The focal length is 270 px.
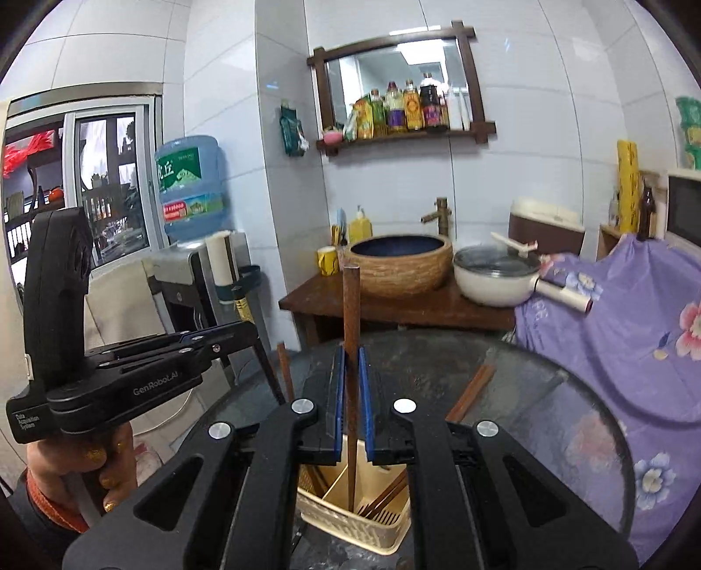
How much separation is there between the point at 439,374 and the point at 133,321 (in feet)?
3.665

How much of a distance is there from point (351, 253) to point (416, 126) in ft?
1.857

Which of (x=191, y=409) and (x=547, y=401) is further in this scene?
(x=191, y=409)

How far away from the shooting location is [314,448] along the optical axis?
0.211ft

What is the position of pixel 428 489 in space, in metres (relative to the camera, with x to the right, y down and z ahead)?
(0.017, 0.045, 0.045)

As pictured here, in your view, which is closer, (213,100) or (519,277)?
(519,277)

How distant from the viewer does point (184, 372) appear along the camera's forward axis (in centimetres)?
10.1

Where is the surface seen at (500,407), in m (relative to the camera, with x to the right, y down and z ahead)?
(0.265, 0.219, 0.385)

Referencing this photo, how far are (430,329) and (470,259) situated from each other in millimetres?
262

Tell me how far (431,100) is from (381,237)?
60.0 cm

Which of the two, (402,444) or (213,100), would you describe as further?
(213,100)

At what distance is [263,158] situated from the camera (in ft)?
2.787

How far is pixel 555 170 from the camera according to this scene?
31.03 inches

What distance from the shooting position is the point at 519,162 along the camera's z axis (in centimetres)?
84.9

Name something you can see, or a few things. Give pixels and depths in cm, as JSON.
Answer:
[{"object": "brown chopstick", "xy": [350, 316], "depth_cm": 12.1}]

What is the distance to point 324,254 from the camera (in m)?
1.149

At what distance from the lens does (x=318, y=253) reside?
1180 mm

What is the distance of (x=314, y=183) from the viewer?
1151 millimetres
